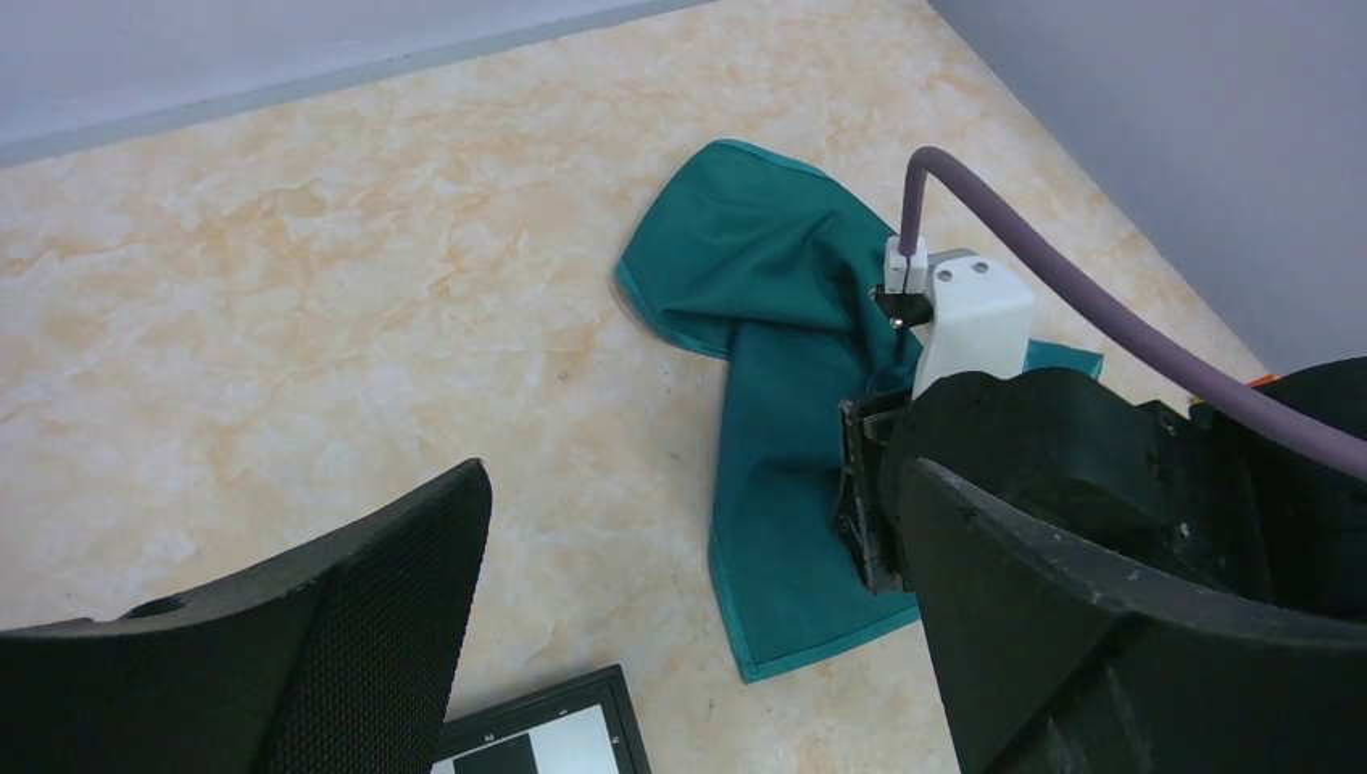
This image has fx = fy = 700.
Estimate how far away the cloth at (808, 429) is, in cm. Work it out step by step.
True span ≈ 36.6 cm
Edge pixels: (718, 140), (874, 637)
Span in pixels = √((874 - 718)² + (637 - 140)²) = 521 px
Distance from the camera = focal length × true span / span in pixels = 700 × 36.6 / 521 = 49.2 cm
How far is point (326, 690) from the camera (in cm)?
8.4
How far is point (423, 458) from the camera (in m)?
0.391
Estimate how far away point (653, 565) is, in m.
0.400
